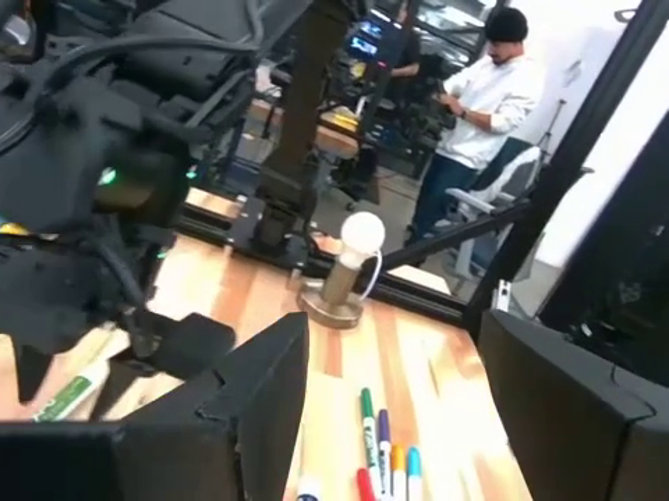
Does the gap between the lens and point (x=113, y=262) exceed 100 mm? Yes.
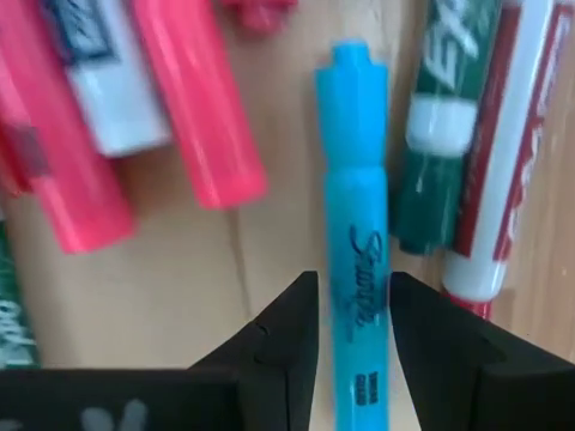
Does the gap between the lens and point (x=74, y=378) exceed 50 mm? No.
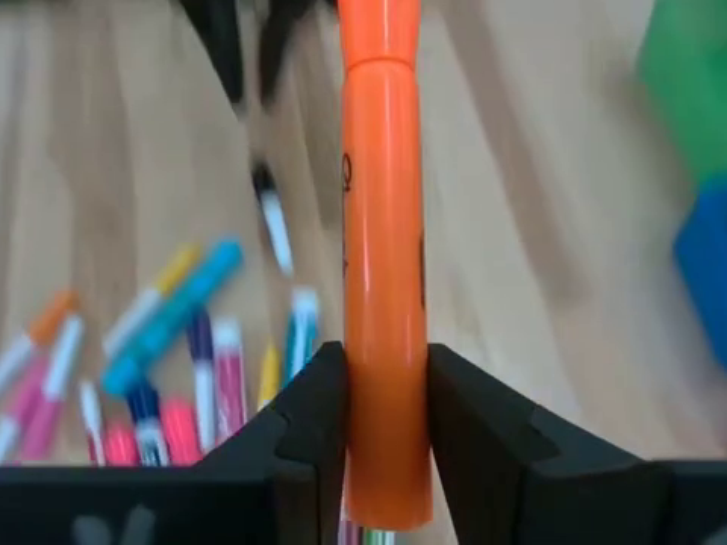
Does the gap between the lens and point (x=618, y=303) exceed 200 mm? Yes.
